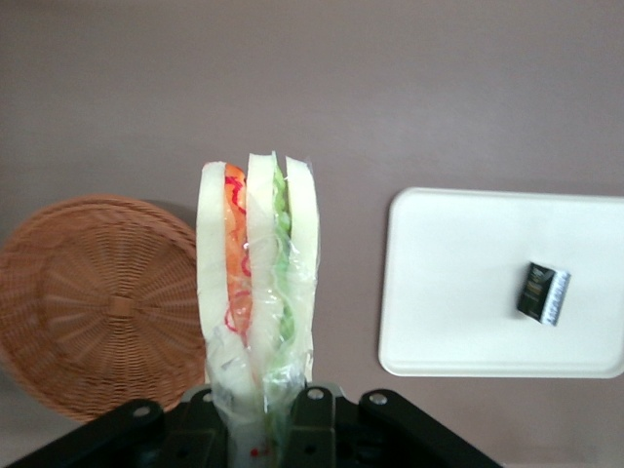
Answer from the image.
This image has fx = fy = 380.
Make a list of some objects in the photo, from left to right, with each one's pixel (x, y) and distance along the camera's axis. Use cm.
brown wicker basket: [98, 304], 49.0 cm
white tray: [456, 261], 52.4 cm
small black box: [542, 294], 50.1 cm

